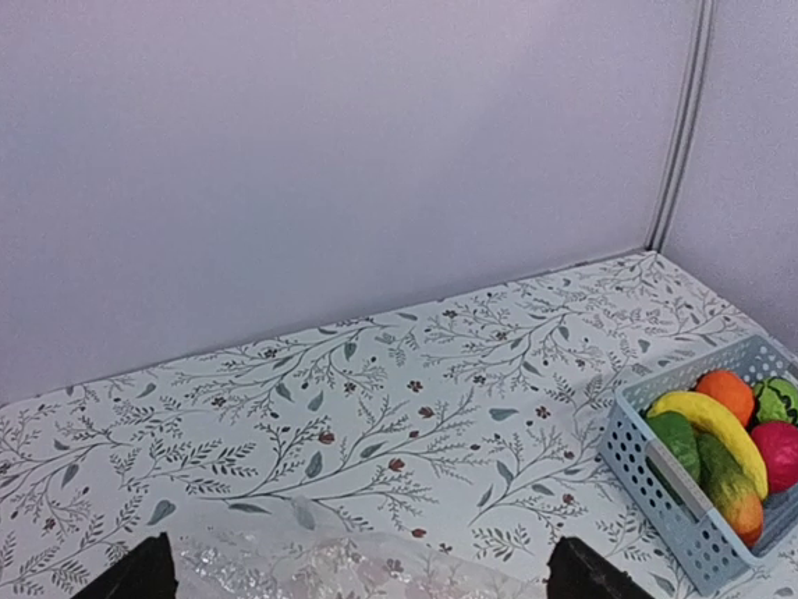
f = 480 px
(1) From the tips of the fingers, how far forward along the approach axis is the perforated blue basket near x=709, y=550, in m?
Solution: 0.116
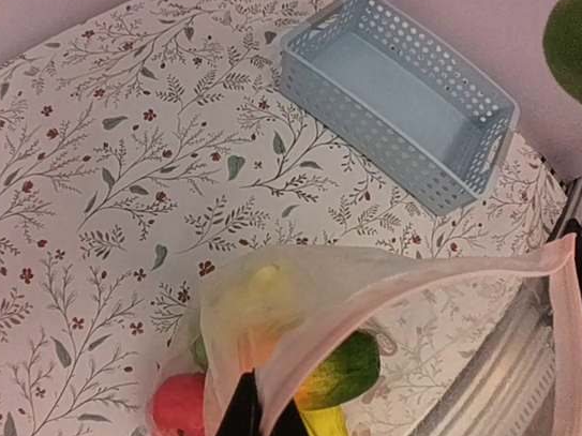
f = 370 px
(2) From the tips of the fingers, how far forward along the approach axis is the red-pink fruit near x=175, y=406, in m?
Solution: 0.097
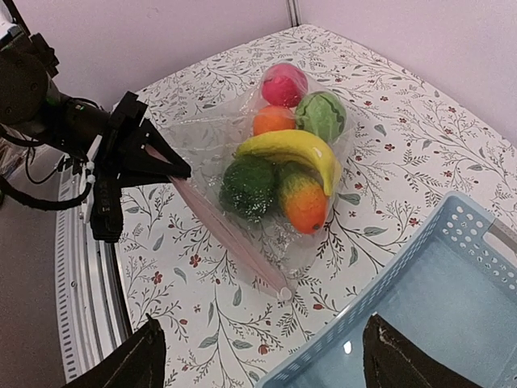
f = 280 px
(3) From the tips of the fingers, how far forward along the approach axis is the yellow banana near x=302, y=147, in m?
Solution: 0.280
